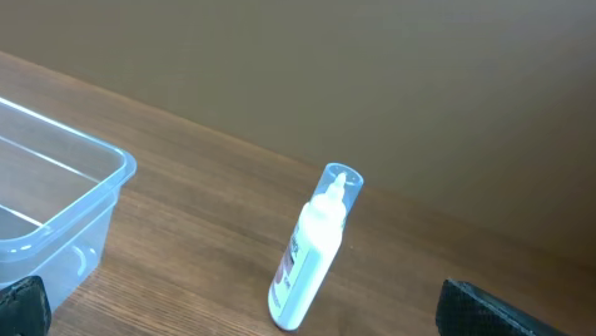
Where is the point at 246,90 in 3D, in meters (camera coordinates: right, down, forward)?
(-0.078, -0.115, 0.596)

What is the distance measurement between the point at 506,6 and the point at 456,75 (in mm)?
98

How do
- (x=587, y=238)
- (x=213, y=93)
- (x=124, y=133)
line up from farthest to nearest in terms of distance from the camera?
(x=587, y=238), (x=213, y=93), (x=124, y=133)

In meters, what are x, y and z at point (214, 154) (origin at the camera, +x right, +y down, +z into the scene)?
(-0.117, -0.018, 0.556)

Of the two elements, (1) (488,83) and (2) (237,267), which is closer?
(2) (237,267)

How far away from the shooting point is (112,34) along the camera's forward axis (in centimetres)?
57.3

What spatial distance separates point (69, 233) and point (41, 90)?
41.5 centimetres

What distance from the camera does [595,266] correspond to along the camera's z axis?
676 millimetres

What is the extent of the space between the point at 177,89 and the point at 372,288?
0.396 metres

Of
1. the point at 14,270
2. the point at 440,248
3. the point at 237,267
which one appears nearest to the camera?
the point at 14,270

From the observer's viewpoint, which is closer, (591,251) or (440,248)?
(440,248)

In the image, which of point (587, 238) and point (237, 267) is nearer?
point (237, 267)

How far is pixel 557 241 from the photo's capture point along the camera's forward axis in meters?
0.663

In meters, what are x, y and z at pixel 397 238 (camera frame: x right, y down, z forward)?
(0.125, 0.090, 0.542)

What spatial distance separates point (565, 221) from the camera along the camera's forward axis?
647 mm

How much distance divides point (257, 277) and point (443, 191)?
37.3 centimetres

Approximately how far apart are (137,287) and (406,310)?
261mm

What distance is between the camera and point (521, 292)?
0.538 meters

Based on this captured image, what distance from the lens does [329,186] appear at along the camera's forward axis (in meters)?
0.310

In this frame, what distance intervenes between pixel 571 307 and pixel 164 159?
54.1cm

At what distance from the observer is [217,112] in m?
0.615

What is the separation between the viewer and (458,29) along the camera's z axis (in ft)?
1.751

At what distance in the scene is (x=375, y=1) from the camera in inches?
20.69
